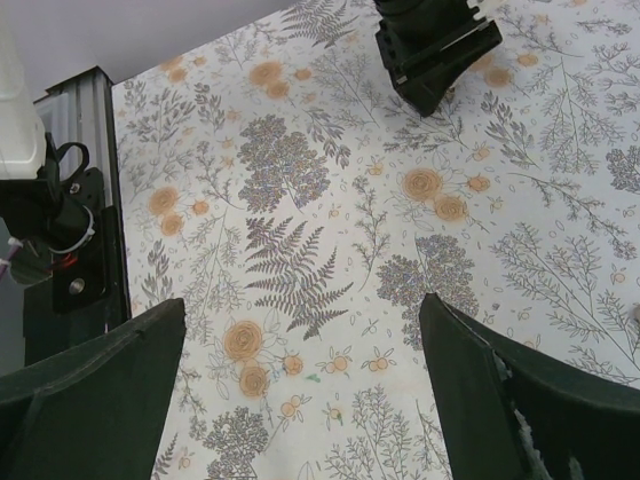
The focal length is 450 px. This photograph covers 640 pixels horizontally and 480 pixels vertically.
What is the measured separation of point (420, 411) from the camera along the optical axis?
362 millimetres

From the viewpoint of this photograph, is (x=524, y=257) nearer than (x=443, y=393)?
No

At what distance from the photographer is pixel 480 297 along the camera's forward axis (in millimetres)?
395

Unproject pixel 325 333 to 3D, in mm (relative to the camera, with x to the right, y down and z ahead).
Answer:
(5, 86, 412)

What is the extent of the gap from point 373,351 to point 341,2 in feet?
1.619

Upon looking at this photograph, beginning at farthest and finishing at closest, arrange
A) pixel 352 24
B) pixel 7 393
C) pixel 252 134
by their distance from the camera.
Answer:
pixel 352 24 > pixel 252 134 > pixel 7 393

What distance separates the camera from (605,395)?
71 millimetres

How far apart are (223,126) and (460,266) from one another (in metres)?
0.343

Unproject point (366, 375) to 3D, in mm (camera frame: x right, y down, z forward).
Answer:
(40, 116, 386)

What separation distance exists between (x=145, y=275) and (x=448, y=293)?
320 millimetres

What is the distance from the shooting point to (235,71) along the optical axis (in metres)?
0.621

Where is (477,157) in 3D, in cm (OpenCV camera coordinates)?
(16.1, -8.4, 46.3)

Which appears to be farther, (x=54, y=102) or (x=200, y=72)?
(x=54, y=102)

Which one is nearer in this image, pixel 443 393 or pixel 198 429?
pixel 443 393

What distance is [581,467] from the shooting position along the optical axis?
0.063m

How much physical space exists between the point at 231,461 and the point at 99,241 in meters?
0.303

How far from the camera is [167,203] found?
1.757ft

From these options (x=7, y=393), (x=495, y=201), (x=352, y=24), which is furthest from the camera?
(x=352, y=24)

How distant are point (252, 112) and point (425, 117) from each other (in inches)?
8.50

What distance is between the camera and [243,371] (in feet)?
1.357

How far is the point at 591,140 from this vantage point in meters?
0.442

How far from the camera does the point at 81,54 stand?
67.5cm

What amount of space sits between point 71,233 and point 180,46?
0.369 metres
